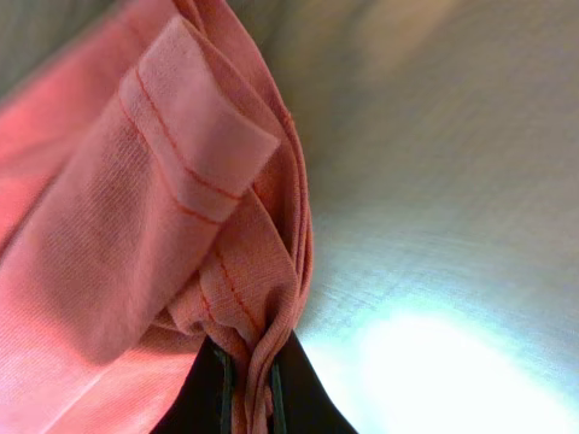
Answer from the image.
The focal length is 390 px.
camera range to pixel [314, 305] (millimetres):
127
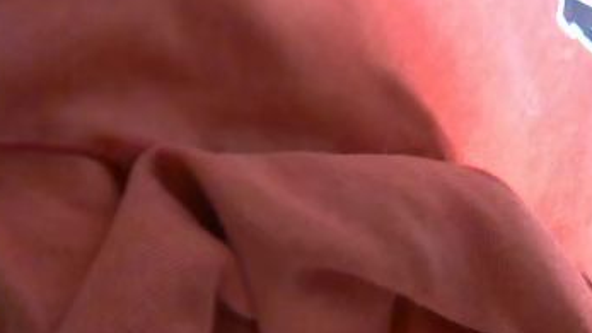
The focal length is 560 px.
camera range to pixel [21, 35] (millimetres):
91
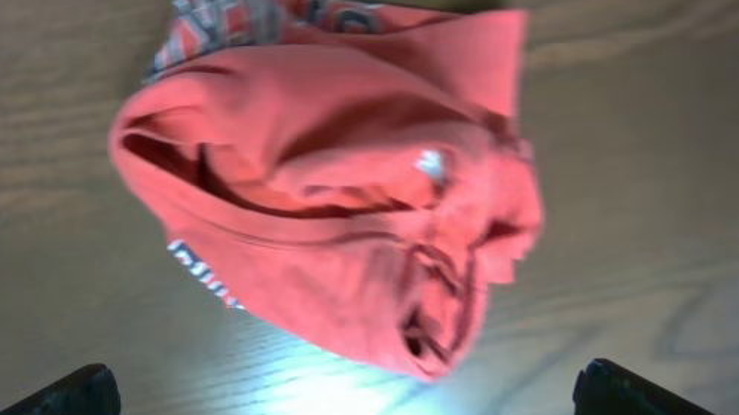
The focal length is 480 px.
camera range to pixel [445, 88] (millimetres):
305
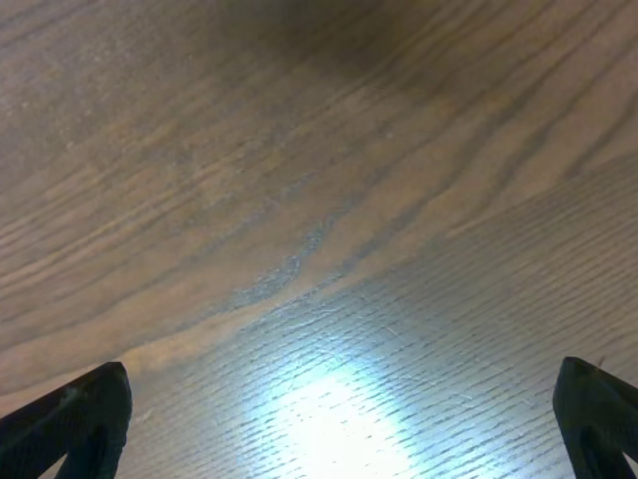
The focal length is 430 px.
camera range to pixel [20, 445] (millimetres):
68
